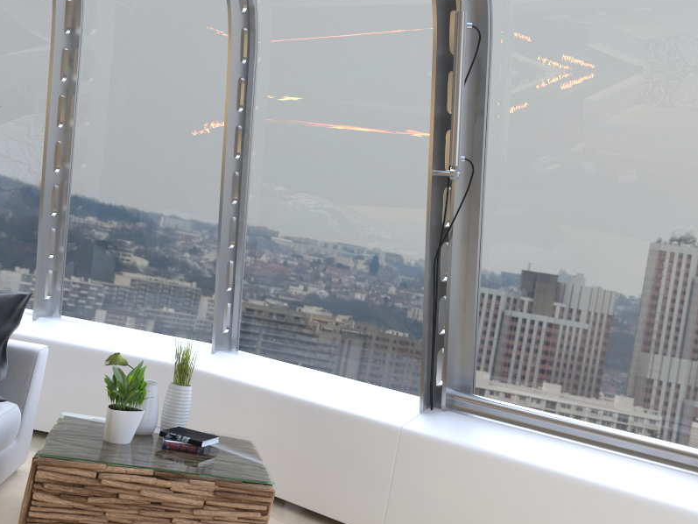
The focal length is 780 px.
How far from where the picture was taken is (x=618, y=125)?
145 inches

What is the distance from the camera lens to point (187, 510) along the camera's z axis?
3154 mm

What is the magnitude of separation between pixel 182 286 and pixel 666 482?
130 inches

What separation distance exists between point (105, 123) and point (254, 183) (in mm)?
1072

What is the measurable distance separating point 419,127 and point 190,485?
227cm

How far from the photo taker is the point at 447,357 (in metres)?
4.15

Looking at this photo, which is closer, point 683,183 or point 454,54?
point 683,183

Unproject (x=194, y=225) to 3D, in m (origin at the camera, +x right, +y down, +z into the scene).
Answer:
(-1.04, -0.25, 5.25)

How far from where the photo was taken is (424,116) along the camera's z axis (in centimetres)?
428

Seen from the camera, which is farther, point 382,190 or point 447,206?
point 382,190

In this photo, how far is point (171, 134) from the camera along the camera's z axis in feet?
16.8

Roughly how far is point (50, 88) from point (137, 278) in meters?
1.37

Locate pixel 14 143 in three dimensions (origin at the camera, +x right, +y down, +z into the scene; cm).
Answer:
(-225, -80, 521)

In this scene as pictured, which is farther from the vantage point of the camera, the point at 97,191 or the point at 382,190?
the point at 97,191

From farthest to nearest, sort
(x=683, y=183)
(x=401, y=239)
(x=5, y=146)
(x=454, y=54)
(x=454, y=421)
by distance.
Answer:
1. (x=5, y=146)
2. (x=401, y=239)
3. (x=454, y=421)
4. (x=454, y=54)
5. (x=683, y=183)

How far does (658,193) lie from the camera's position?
3.63 m

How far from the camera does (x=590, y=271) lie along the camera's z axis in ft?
12.7

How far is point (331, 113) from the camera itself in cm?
464

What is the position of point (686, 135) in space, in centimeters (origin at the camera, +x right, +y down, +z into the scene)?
(152, -57, 352)

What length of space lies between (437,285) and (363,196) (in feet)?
2.64

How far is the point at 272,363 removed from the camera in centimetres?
505

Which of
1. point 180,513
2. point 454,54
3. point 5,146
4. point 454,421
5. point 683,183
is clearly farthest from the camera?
point 5,146

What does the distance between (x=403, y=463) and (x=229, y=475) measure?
1096 millimetres
